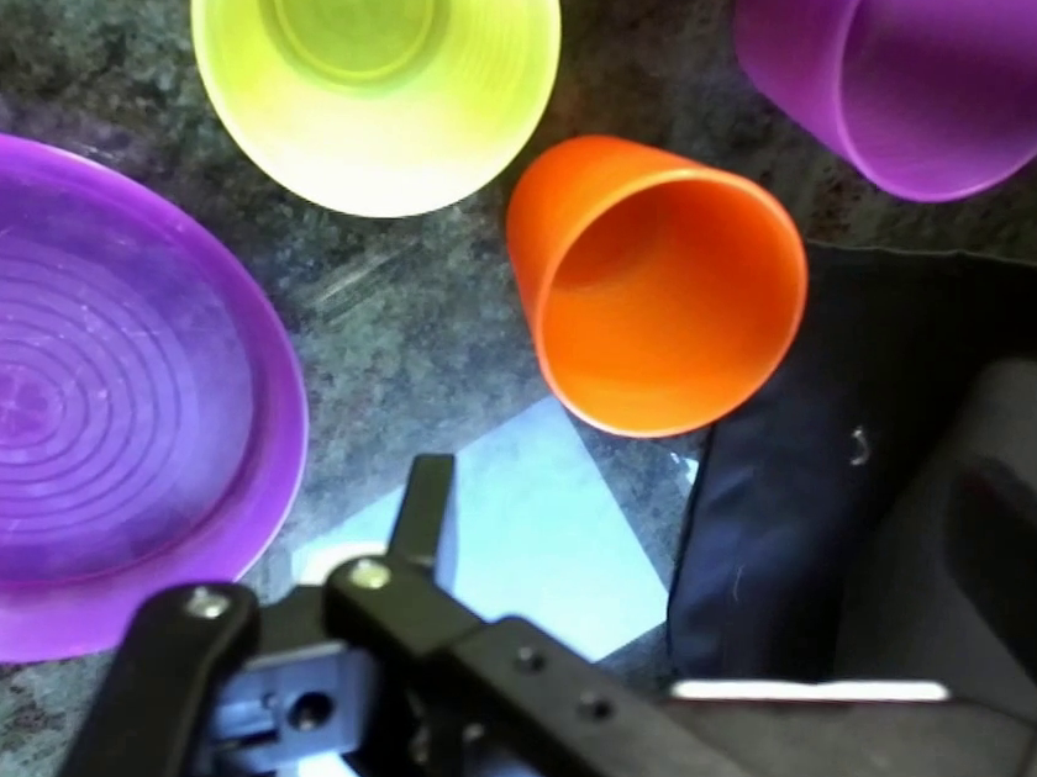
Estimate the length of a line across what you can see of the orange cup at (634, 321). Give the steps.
Physical size ≈ 7.7 cm
Edges: (599, 428), (690, 159)
Size in pixels = sqrt((690 - 599)^2 + (428 - 159)^2) = 284 px
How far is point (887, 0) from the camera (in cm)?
28.5
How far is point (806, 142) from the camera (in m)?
0.319
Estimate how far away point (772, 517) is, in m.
0.396
